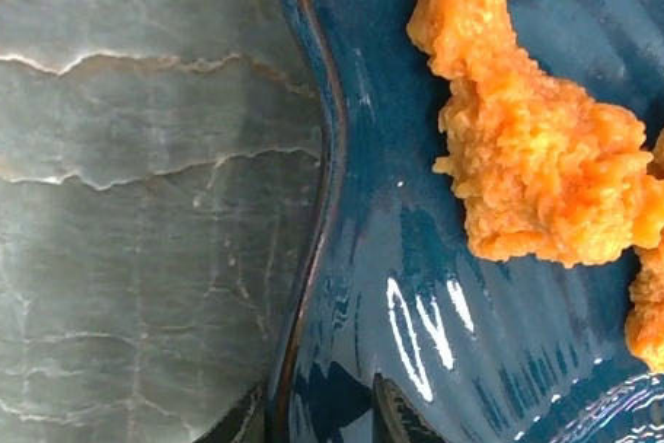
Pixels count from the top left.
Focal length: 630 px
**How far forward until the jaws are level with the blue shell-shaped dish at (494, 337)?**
2.1 cm

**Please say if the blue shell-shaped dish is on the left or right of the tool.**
Right

